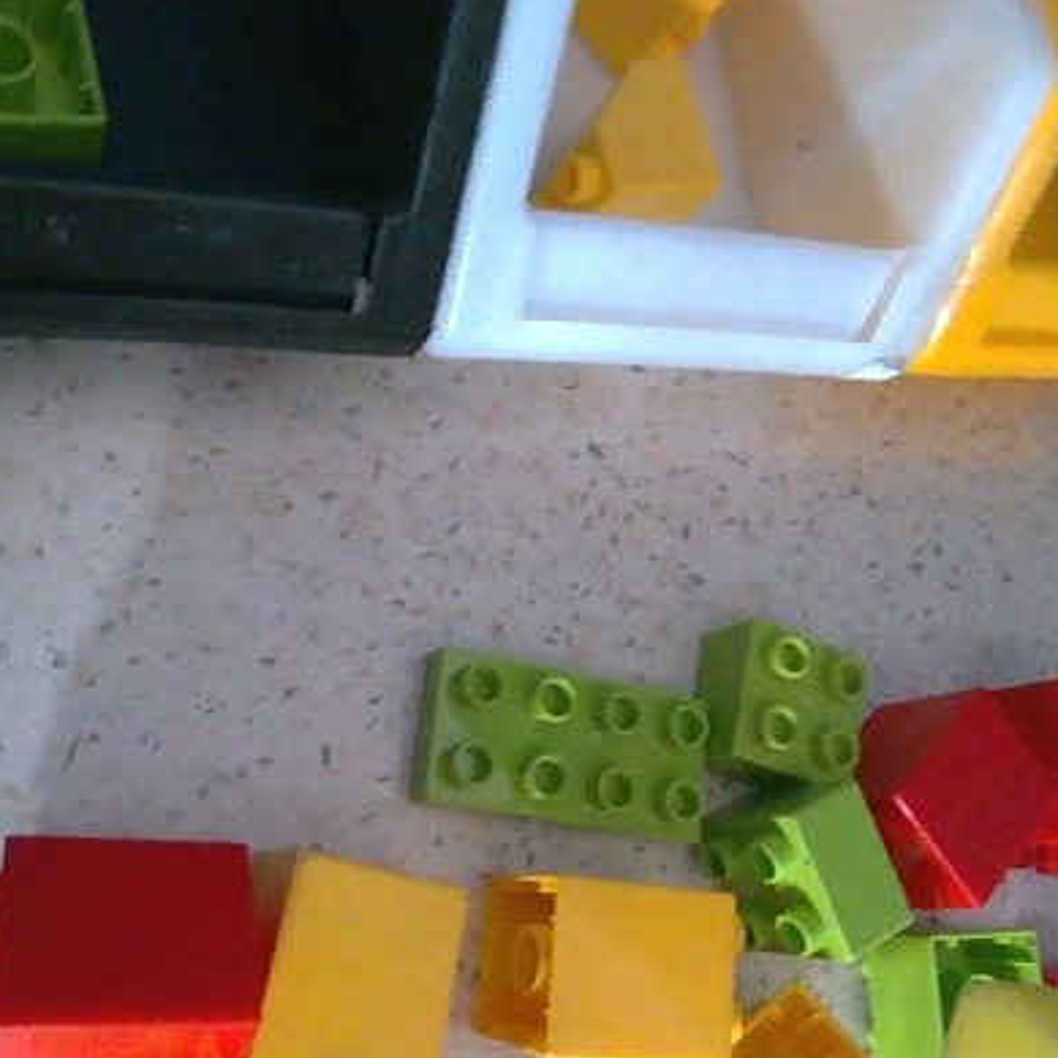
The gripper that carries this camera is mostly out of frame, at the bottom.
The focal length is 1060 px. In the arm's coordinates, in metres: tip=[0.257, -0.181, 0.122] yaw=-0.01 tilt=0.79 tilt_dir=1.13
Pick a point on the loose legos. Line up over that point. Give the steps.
Loose legos: pixel (624, 896)
Where the gripper would land: (238, 976)
Gap right in the image ≈ 0.072 m
Gap up in the image ≈ 0.012 m
Image right, in the arm's axes = (cos(yaw), sin(yaw)) = (cos(-0.01), sin(-0.01)) = (1.000, -0.010)
Image up, in the arm's axes = (-sin(yaw), cos(yaw)) = (0.010, 1.000)
Move = gap right × image right + gap up × image up = 0.072 × (1.000, -0.010) + 0.012 × (0.010, 1.000) = (0.072, 0.011) m
New position = tip + move = (0.257, -0.181) + (0.072, 0.011) = (0.329, -0.170) m
Distance to move = √(0.072² + 0.011²) = 0.073 m
Lined up to begin with (within 0.02 m)? 0.073 ≥ 0.02, so no
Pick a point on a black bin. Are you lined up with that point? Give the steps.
Black bin: pixel (82, 224)
Where the gripper would land: (238, 976)
Gap right in the image ≈ -0.031 m
Gap up in the image ≈ 0.118 m
Image right, in the arm's axes = (cos(yaw), sin(yaw)) = (cos(-0.01), sin(-0.01)) = (1.000, -0.010)
Image up, in the arm's axes = (-sin(yaw), cos(yaw)) = (0.010, 1.000)
Move = gap right × image right + gap up × image up = -0.031 × (1.000, -0.010) + 0.118 × (0.010, 1.000) = (-0.030, 0.118) m
New position = tip + move = (0.257, -0.181) + (-0.030, 0.118) = (0.227, -0.063) m
Distance to move = √((-0.030)² + 0.118²) = 0.122 m
Lined up (within 0.02 m)? 0.122 ≥ 0.02, so no
